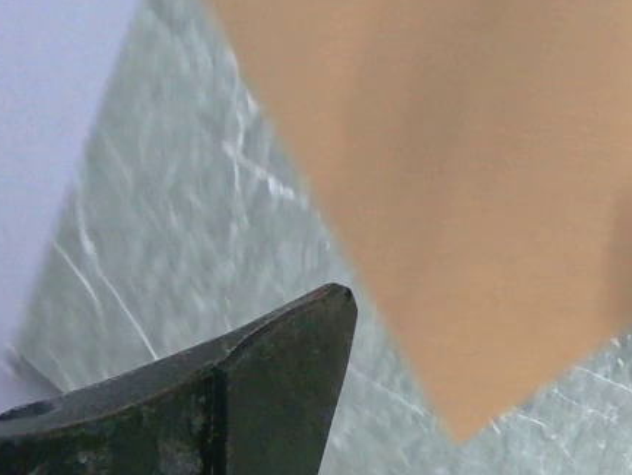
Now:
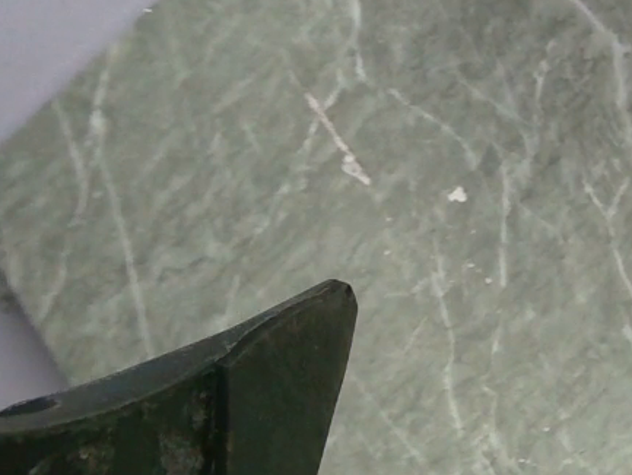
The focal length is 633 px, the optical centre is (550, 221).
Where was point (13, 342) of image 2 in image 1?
hidden
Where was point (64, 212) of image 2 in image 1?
[91, 327]
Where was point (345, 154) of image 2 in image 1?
[267, 179]
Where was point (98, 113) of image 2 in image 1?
[85, 237]
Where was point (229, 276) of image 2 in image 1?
[222, 322]
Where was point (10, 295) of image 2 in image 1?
hidden
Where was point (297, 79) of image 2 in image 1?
[210, 136]
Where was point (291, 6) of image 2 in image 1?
[185, 81]
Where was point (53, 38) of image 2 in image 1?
[26, 190]
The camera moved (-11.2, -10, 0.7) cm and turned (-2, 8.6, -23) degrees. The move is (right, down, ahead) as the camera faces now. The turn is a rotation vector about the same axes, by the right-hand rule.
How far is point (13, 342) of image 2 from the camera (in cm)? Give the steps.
Match in image 1: hidden, so can't triangulate
Depth ≈ 47.8 cm
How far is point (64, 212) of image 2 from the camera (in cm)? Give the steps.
Match in image 1: (91, 327)
Lens distortion: too large to triangulate
Depth ≈ 47.9 cm
